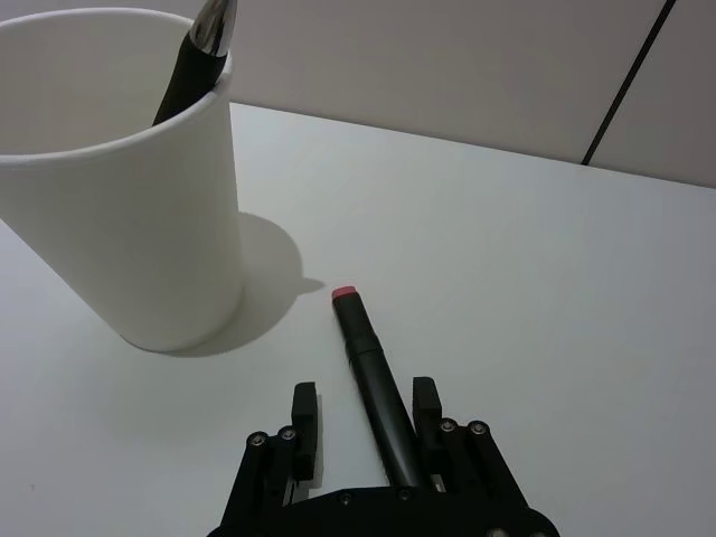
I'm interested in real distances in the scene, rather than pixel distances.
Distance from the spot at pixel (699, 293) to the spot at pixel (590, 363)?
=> 8.4 cm
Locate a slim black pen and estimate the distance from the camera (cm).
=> (370, 359), 18.5 cm
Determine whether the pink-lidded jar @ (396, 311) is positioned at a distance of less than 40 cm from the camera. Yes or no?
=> Can't see any pink-lidded jar
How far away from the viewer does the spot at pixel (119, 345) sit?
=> 20.0 cm
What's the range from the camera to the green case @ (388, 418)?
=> Can't see any green case
